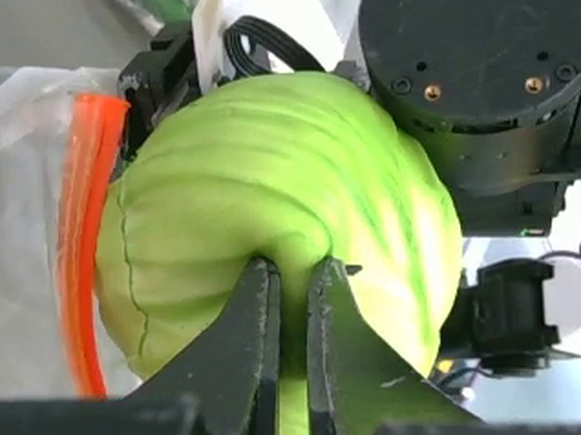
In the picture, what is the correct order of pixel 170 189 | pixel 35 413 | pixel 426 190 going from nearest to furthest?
pixel 35 413
pixel 170 189
pixel 426 190

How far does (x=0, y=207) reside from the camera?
0.839 ft

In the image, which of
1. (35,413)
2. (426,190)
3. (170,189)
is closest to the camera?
(35,413)

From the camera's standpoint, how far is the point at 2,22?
382 millimetres

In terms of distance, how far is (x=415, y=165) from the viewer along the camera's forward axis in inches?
6.57

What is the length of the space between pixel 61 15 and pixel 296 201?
1.078ft

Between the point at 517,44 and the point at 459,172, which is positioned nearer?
the point at 517,44

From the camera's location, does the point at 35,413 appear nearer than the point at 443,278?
Yes

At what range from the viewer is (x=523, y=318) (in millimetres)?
532

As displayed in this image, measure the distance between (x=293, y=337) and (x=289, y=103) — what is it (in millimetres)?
56

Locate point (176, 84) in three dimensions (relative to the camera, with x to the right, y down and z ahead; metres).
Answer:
(-0.037, -0.043, 0.231)

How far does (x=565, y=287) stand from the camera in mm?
513

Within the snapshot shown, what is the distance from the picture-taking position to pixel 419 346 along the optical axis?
0.481 feet

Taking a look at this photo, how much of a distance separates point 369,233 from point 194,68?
10.6cm

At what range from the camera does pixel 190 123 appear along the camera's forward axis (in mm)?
148

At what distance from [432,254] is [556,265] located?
15.86 inches

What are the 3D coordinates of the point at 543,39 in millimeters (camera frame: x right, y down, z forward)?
(57, -40, 158)

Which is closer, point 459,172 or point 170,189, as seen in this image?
point 170,189

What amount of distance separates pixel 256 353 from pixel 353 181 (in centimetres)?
5.7

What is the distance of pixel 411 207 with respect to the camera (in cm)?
15.6

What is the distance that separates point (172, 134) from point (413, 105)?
0.179 ft

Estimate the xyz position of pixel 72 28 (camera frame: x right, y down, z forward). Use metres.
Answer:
(-0.129, -0.112, 0.415)

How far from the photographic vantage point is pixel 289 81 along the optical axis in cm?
15.4
